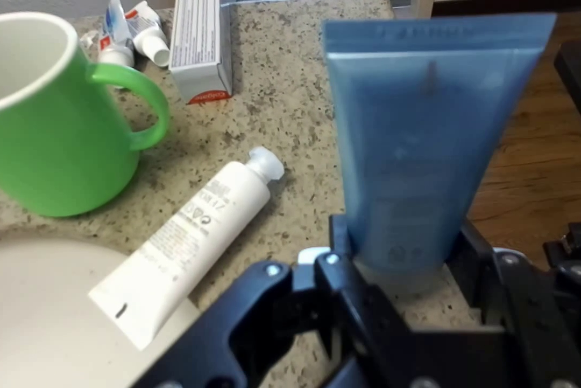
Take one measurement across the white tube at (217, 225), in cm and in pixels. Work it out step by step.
Physical size ≈ 11.2 cm
Opposite edges: (114, 322), (282, 165)
Apparent size = sqrt((282 - 114)^2 + (322 - 165)^2) = 230 px
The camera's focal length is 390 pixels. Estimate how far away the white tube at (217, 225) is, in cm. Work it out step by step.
Distance from the camera = focal length * physical size / apparent size = 390 * 11.2 / 230 = 19.0 cm
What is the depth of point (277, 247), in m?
0.214
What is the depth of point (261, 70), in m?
0.301
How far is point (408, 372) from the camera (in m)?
0.072
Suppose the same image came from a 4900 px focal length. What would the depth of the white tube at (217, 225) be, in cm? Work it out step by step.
Distance from the camera = focal length * physical size / apparent size = 4900 * 11.2 / 230 = 238.6 cm
